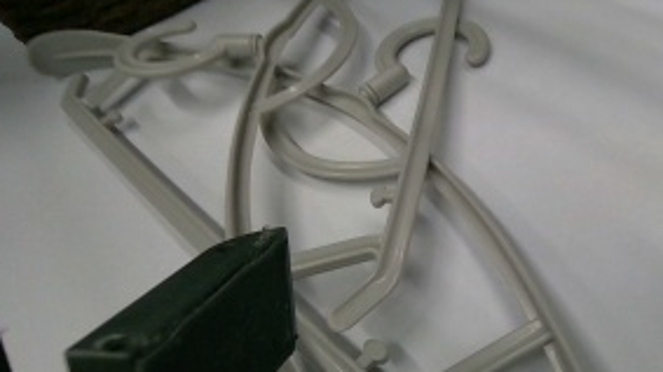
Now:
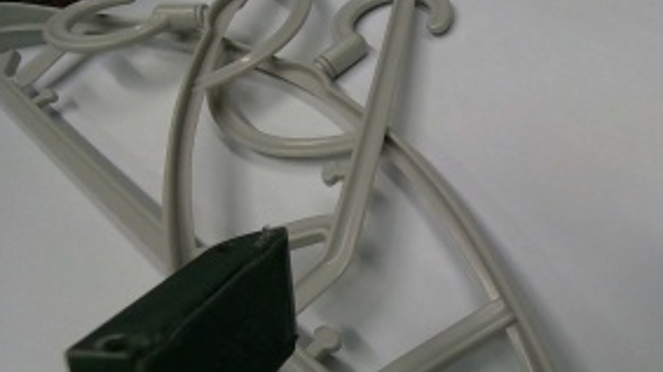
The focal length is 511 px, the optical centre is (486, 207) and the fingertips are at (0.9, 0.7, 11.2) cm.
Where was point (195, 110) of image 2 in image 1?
[251, 133]
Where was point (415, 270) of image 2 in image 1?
[456, 289]
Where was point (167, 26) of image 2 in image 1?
[224, 55]
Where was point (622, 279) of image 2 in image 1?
[652, 303]
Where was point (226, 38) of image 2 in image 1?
[278, 66]
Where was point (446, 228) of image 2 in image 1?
[485, 250]
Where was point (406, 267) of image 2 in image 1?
[448, 287]
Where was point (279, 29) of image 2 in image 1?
[328, 58]
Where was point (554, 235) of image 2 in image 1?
[588, 259]
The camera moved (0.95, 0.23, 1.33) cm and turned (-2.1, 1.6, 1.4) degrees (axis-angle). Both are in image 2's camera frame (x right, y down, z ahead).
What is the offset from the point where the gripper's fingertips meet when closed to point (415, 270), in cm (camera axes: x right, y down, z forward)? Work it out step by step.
Same point in image 1: (456, 289)
Lens distortion: small
With the camera's turn undone = (456, 289) rotated by (2.1, -1.6, -1.4) degrees = (444, 271)
Disparity in x = 444 - 415 = 29 px
Pixels from centre = 444 - 486 = -42 px
Depth = (focal length * move right - pixels from centre * move ahead) / disparity = (511 * 0.95 - (-42) * 1.33) / 29 = (485.45 - (-55.86)) / 29 = 541.31 / 29 = 18.7 cm
Right of the camera = (x - centre x) * depth / focal length = (415 - 486) * 18.7 / 511 = -2.6 cm
Down from the camera = (y - centre y) * depth / focal length = (270 - 207) * 18.7 / 511 = 2.3 cm
Offset = (right, down, depth) - fingertips = (-2.6, 2.3, 18.7) - (0.9, 0.7, 11.2) = (-3.5, 1.6, 7.5) cm
Between the fingers? no
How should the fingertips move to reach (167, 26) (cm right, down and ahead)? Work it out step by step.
Same point in image 1: (224, 55)
Lens distortion: small
With the camera's turn undone = (224, 55) rotated by (2.1, -1.6, -1.4) degrees = (199, 39)
Disparity in x = 199 - 167 = 32 px
Pixels from centre = 199 - 486 = -287 px
Depth = (focal length * move right - pixels from centre * move ahead) / disparity = (511 * 0.95 - (-287) * 1.33) / 32 = (485.45 - (-381.71)) / 32 = 867.16 / 32 = 27.1 cm
Right of the camera ≈ -17.1 cm
Down from the camera ≈ -9.7 cm
Offset = (right, down, depth) - fingertips = (-17.1, -9.7, 27.1) - (0.9, 0.7, 11.2) = (-18.0, -10.4, 15.9) cm
Between the fingers? no
